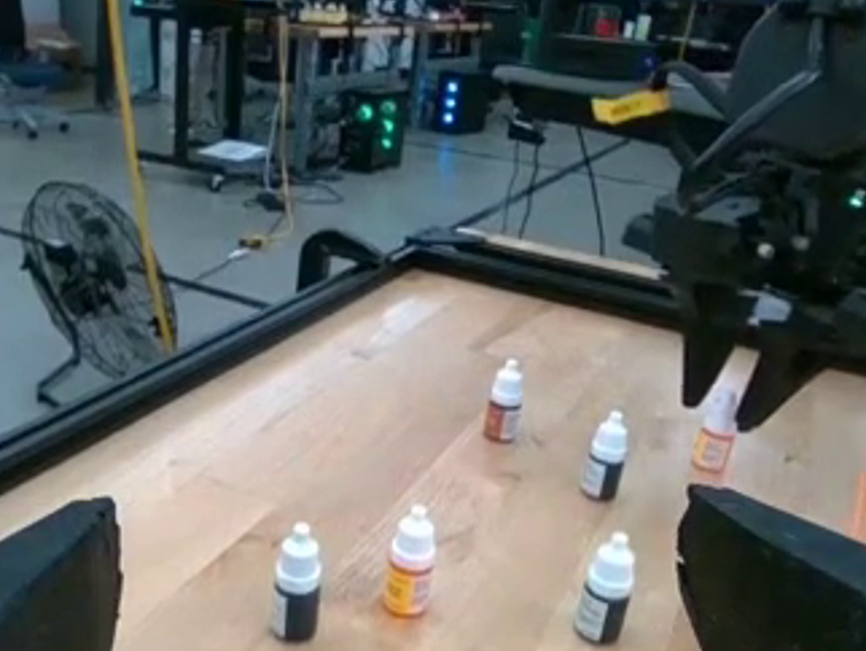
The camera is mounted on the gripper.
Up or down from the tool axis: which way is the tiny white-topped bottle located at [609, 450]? Down.
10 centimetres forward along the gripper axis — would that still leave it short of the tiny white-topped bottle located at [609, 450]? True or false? True.
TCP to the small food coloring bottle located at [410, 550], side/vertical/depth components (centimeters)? 2.9 centimetres right, 14.1 centimetres down and 21.6 centimetres forward.
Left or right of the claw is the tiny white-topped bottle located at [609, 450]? Right.
